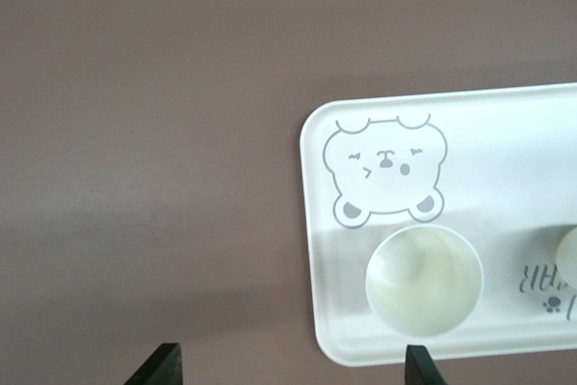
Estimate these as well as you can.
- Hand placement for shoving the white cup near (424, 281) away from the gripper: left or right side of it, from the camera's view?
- left
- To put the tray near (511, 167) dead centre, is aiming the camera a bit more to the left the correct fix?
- no
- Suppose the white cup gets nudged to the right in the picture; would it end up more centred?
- no
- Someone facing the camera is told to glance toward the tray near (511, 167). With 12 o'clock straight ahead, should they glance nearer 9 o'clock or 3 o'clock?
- 9 o'clock
